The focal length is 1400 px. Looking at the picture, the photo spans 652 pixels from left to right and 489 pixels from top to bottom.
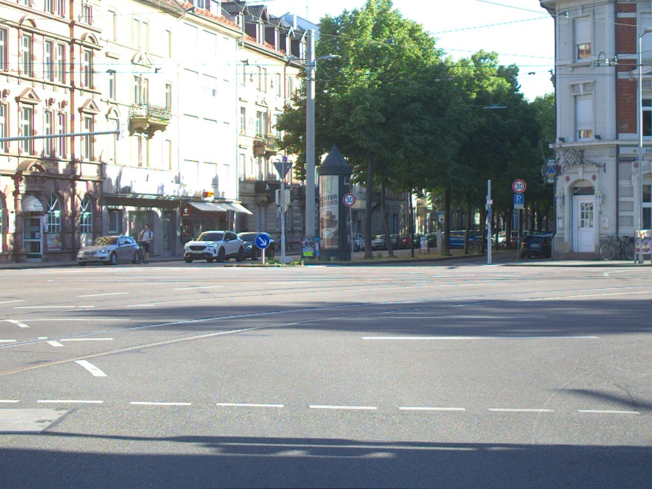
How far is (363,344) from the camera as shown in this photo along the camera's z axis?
16.1 metres

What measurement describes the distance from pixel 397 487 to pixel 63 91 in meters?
65.3

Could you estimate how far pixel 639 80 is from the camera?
57614 mm

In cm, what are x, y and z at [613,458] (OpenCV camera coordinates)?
(184, 136, 893)

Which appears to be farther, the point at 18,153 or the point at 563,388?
the point at 18,153

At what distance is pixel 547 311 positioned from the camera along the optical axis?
21.6 metres

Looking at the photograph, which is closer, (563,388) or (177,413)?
(177,413)

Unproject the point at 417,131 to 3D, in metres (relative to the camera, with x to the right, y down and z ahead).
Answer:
(4.48, -5.50, 68.36)

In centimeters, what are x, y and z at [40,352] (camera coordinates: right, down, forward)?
(-305, 115, 1489)

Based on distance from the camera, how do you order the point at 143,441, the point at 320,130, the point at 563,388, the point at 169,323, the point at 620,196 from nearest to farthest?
1. the point at 143,441
2. the point at 563,388
3. the point at 169,323
4. the point at 620,196
5. the point at 320,130

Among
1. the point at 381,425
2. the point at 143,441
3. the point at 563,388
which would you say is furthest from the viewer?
the point at 563,388

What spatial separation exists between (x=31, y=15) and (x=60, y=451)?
61.8m

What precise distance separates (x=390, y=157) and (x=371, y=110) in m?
8.04

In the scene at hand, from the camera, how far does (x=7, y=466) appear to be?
26.7 feet

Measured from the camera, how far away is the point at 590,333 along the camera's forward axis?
1783 centimetres

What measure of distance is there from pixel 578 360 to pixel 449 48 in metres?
57.3

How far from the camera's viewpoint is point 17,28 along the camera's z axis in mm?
66746

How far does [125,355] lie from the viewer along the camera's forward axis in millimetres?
14824

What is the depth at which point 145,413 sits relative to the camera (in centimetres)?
1051

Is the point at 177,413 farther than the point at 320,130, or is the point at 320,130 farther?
the point at 320,130

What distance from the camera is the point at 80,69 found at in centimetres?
7287

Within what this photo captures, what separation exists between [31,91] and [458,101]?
21.0 metres

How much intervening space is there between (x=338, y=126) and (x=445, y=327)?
50.3m
